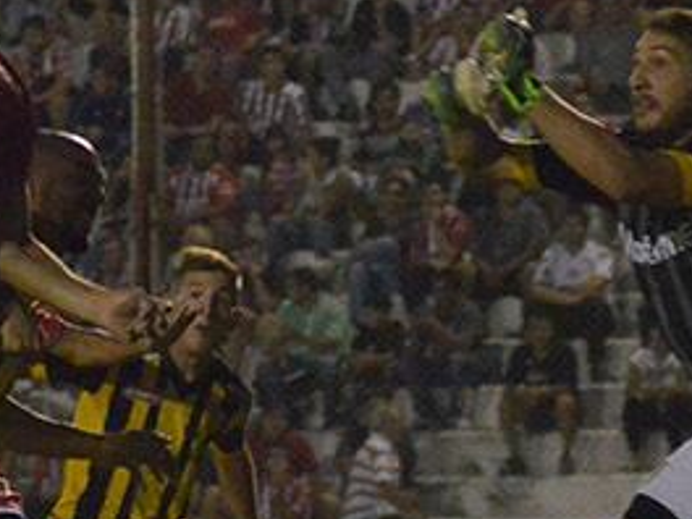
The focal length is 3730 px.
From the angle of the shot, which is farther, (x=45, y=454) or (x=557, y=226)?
(x=557, y=226)

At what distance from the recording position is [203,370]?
14.3m

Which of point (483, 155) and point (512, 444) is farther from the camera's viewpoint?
point (512, 444)

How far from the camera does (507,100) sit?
9.79 m

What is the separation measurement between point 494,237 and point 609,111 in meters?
1.75

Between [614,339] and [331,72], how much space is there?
2557mm

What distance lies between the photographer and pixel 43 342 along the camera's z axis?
42.9ft

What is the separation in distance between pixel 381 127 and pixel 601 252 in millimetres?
1628

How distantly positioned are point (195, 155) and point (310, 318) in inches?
51.0

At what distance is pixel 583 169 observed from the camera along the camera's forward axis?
9.72 m

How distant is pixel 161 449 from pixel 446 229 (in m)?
10.2

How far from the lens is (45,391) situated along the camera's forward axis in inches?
895

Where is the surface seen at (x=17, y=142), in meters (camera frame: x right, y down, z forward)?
(-0.91, -0.32, 10.40)

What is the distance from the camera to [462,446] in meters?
22.3

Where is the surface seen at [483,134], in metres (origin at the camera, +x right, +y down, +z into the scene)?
(0.38, -0.34, 10.18)

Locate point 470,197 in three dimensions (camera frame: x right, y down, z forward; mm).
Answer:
(740, -366, 22184)

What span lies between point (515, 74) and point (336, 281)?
12297 millimetres

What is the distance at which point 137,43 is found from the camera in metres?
20.0

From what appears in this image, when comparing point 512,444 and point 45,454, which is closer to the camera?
point 45,454

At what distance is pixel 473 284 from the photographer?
21.9 metres

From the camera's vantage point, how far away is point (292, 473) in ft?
71.7
